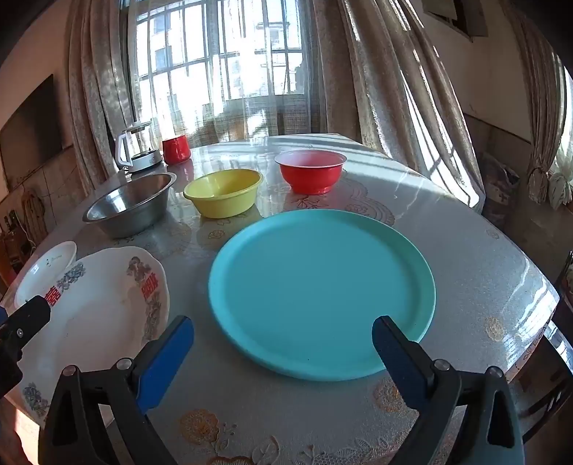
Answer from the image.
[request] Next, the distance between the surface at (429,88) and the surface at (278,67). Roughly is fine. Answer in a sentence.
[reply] The actual distance between the surface at (429,88) and the surface at (278,67) is close to 0.79 metres.
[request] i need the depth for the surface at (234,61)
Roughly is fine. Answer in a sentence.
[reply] The camera sees the surface at (234,61) at a depth of 0.89 metres.
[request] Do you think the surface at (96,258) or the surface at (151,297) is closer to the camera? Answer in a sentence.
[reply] Between the surface at (96,258) and the surface at (151,297), the one more in the foreground is the surface at (151,297).
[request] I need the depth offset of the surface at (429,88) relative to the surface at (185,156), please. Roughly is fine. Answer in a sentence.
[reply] Compared with the surface at (185,156), the surface at (429,88) is farther from the lens by 0.16 metres.
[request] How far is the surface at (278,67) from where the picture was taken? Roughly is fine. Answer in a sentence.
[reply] The surface at (278,67) has a depth from the camera of 0.95 metres.
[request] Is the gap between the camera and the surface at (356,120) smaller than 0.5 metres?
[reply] No.
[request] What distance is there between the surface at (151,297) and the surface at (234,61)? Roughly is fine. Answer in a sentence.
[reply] distance from the surface at (151,297) to the surface at (234,61) is roughly 1.21 metres
